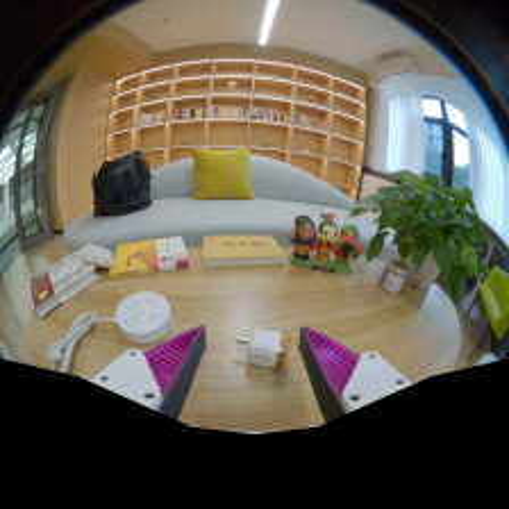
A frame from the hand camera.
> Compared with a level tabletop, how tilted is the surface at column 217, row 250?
roughly 2°
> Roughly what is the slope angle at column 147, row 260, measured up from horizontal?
roughly 1°
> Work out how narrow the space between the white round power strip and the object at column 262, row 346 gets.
roughly 0.13 m
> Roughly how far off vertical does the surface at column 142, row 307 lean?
roughly 87°
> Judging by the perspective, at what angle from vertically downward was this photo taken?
roughly 62°
